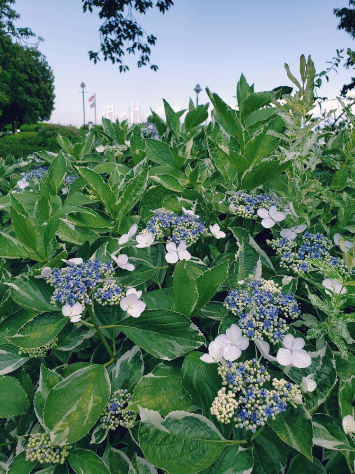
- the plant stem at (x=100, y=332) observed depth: 62.5 cm
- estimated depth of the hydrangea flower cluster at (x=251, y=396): 53.3 cm
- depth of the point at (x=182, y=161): 91.0 cm
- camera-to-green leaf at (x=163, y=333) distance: 60.2 cm
